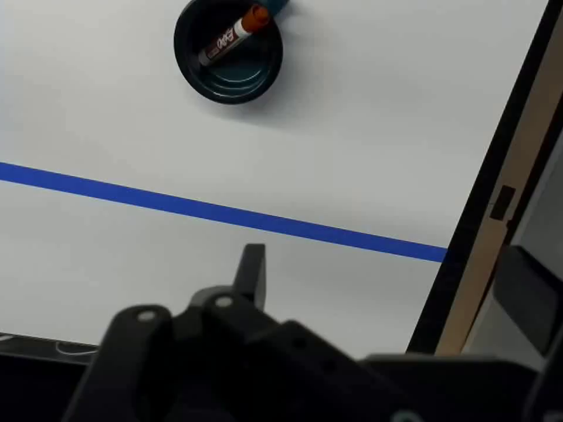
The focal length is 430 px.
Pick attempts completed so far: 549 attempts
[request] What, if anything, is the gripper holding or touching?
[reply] Nothing visible
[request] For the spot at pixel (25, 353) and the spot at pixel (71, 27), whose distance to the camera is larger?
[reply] spot at pixel (25, 353)
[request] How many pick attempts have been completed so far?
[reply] A total of 549 pick attempts have been completed so far.
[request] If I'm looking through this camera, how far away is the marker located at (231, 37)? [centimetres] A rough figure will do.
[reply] 42
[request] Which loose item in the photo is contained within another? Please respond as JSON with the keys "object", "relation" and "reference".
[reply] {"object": "marker with an orange cap", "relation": "in", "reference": "dark round cup"}
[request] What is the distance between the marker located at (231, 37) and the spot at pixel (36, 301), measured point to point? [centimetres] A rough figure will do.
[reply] 47
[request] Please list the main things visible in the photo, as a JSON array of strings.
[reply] ["dark round cup", "marker with an orange cap", "blue stripe", "white surface", "black gripper"]
